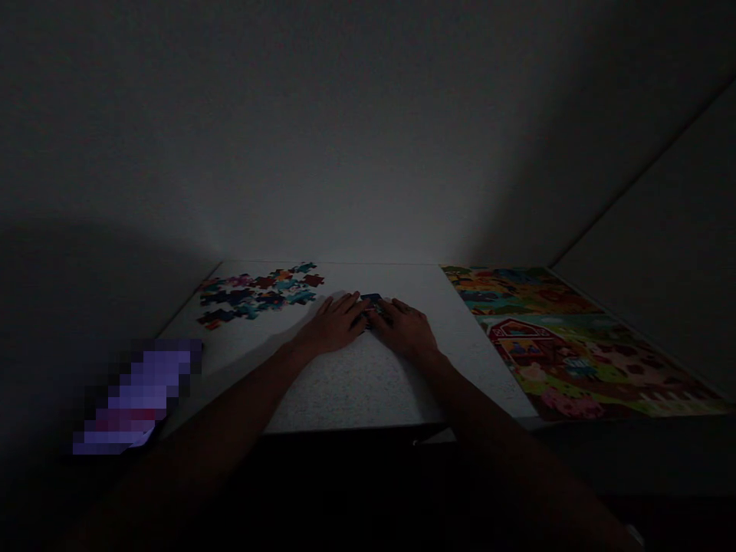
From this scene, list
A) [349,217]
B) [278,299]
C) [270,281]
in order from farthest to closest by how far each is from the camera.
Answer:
[349,217] → [270,281] → [278,299]

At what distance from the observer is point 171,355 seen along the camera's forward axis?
34.1cm

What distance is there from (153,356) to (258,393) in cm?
17.3

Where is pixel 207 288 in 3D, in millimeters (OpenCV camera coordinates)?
(-344, 36, 513)

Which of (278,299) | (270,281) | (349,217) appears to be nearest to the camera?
(278,299)

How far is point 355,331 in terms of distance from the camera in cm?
40.2

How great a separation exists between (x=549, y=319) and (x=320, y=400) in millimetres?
497

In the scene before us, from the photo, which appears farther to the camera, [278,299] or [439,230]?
[439,230]

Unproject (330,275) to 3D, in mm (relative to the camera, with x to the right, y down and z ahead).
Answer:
(-92, 1, 583)

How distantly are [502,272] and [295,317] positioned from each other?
1.847 ft

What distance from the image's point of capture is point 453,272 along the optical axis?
64.3 centimetres

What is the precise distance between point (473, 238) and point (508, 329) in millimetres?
332

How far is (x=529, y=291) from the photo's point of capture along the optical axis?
59.2 cm

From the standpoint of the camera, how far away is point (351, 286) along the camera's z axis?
550mm

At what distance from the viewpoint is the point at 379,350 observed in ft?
1.296

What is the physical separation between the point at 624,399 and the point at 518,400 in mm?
167

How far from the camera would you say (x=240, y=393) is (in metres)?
0.277

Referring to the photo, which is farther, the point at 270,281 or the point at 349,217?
the point at 349,217

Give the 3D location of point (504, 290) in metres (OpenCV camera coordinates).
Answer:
(0.334, 0.049, 0.584)

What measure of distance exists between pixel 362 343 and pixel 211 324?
272 mm

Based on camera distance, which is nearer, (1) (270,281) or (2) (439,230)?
(1) (270,281)

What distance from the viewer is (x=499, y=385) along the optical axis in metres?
0.358

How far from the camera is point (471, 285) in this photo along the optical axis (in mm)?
590
